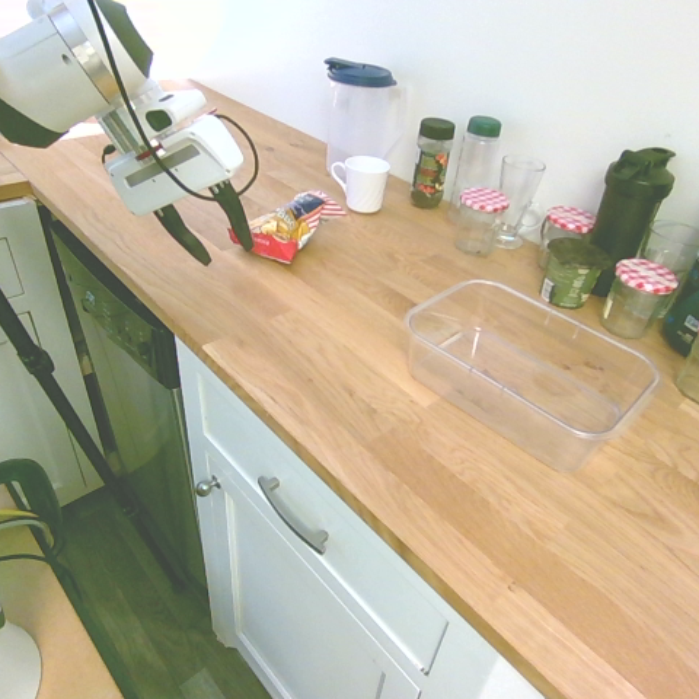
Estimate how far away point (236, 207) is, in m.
0.746
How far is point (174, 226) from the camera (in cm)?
78.8
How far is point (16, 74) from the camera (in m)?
0.540
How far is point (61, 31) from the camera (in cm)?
54.4
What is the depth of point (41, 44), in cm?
54.3
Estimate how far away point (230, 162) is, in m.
0.686
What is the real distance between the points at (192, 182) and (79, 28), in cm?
20.5
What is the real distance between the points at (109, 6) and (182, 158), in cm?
17.6
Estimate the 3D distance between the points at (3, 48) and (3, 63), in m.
0.019
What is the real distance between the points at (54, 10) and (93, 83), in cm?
7.2
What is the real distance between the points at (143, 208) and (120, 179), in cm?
4.6
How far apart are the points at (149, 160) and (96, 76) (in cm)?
15.9
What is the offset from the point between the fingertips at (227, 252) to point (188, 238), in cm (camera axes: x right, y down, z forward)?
-5.4, -2.0, -0.4
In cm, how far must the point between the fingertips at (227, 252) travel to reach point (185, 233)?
6.3
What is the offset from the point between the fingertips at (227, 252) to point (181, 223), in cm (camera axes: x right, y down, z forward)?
-6.2, -3.9, -1.1
